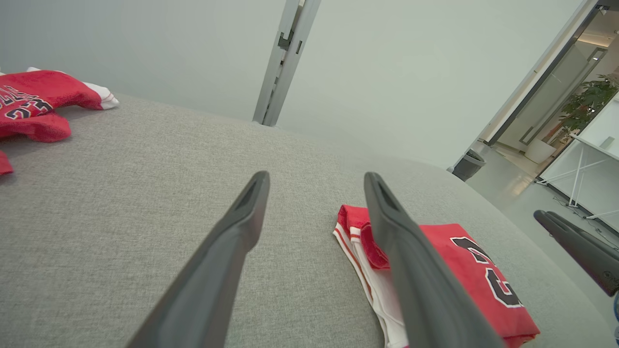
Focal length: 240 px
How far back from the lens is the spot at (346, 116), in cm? Close to 81.6 cm.
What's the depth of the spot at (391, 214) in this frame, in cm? 8.0 cm.
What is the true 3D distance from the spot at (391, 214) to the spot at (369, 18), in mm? Just about 727 mm.
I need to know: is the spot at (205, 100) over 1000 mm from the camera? Nope.
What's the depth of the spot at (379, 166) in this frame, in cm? It's about 47.2 cm away.
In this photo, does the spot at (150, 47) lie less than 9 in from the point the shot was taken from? Nope.
